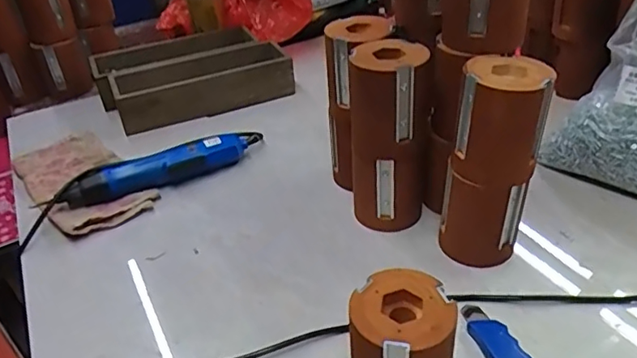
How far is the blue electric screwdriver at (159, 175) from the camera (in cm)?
73.6
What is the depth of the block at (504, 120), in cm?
52.3
